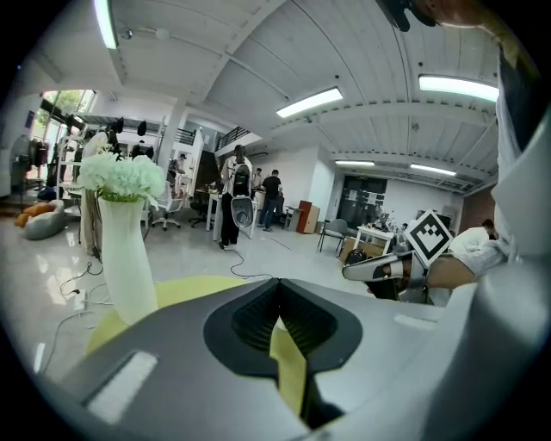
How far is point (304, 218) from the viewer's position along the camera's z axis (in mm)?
3765

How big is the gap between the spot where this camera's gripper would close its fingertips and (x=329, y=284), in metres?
1.748

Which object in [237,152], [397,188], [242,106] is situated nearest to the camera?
[237,152]

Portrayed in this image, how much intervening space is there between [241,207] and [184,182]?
154.36 inches

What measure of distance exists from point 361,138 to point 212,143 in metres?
8.073

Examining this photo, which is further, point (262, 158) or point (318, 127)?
point (262, 158)

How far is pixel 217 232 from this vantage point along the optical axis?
2.088 meters

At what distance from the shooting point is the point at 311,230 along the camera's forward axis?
4.002 meters

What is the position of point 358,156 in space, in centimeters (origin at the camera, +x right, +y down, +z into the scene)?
(247.0, -185.1, 338.7)

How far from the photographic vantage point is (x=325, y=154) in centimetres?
381.9

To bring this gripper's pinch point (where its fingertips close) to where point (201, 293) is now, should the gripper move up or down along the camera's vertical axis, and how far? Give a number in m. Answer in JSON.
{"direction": "down", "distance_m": 0.148}

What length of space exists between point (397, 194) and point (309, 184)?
3187mm

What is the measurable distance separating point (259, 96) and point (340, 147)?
8.764 ft

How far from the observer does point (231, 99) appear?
2.100 metres

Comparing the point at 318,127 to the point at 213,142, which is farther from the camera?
the point at 213,142

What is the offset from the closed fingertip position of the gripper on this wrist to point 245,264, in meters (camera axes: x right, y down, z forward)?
(-0.430, 0.584, 1.520)

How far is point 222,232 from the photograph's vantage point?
75.69 inches

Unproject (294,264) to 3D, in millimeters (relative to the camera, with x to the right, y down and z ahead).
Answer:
(247, 731, 1890)

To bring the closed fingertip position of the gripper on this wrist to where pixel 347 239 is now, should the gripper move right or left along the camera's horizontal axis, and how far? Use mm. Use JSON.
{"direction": "right", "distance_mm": 1270}

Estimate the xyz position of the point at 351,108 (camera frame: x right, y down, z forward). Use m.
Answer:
(1.324, -1.935, 1.734)

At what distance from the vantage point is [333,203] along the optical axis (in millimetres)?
4810

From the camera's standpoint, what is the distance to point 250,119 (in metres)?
2.860

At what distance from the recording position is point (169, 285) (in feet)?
0.866

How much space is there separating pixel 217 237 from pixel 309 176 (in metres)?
3.068

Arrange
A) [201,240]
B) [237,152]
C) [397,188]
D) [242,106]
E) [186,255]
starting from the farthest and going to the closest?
[397,188], [242,106], [201,240], [237,152], [186,255]

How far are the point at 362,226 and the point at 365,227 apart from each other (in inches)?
2.48

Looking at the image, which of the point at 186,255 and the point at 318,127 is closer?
the point at 186,255
